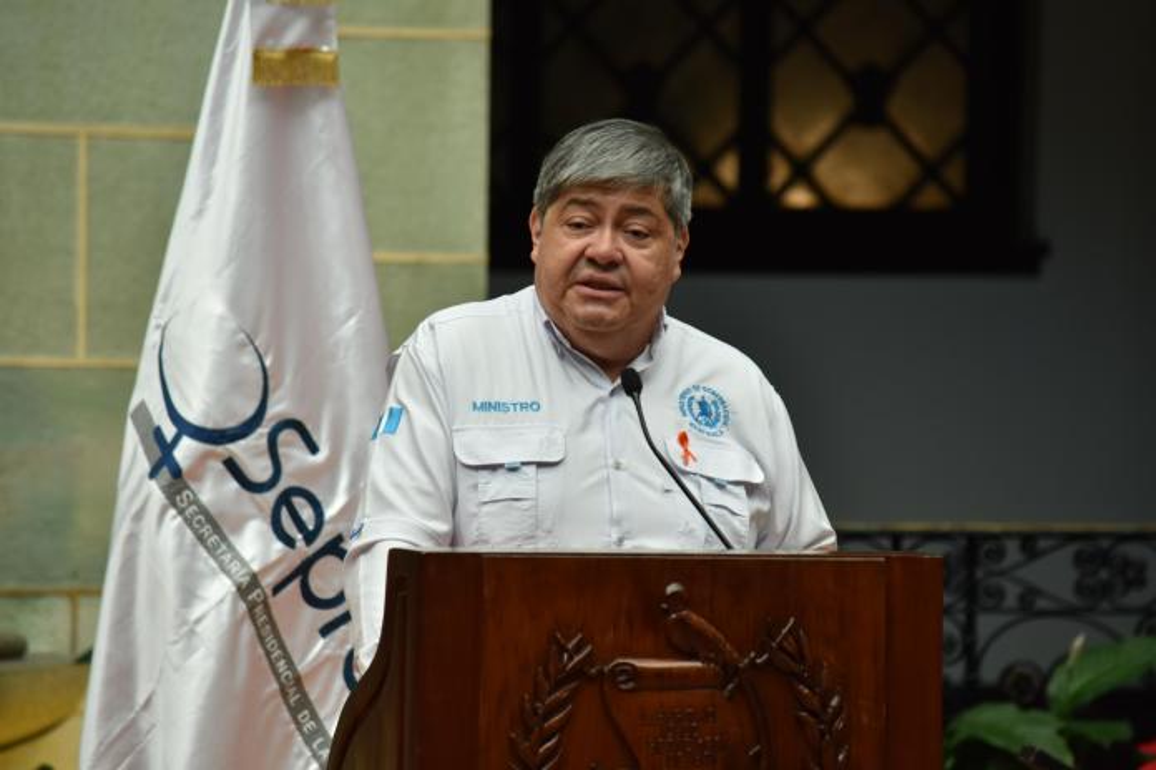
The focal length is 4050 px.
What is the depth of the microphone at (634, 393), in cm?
656.1
